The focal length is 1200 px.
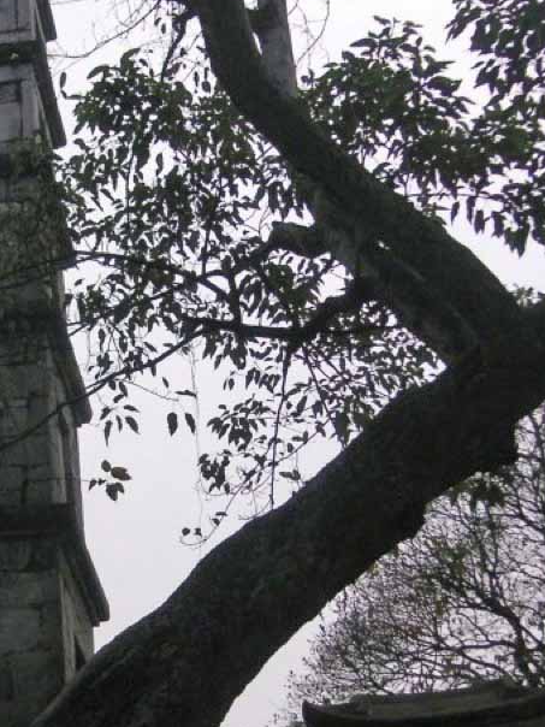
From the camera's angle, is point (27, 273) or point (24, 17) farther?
point (24, 17)

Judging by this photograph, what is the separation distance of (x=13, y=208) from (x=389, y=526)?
15.3 ft

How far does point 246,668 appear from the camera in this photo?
4920mm

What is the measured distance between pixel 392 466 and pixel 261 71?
84.6 inches

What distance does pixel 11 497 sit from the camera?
357 inches

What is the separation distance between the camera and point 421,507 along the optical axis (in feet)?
17.9

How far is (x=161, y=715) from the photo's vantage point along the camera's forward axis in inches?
182

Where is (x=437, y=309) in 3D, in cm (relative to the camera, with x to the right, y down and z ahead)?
(80, -26, 601)

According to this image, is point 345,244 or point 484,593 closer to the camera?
point 345,244

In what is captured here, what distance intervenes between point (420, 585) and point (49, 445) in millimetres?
7242

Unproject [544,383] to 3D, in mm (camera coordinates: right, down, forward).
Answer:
(1253, 97, 5699)

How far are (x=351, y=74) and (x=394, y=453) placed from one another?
3.12m

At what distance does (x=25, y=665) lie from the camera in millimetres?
8131

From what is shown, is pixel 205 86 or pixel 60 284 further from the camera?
pixel 60 284

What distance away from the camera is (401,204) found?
20.3 feet

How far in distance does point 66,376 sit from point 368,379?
3.43 metres

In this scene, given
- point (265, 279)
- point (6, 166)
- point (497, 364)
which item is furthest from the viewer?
point (6, 166)

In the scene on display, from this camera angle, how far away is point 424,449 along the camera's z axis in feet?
17.8

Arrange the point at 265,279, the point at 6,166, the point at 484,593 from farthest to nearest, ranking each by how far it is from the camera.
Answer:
the point at 484,593 > the point at 6,166 > the point at 265,279

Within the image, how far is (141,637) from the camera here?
4.84 metres

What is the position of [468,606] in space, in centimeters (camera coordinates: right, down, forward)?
(243, 302, 1503)

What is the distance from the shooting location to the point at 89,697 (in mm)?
4672

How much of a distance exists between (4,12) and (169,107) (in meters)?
5.54
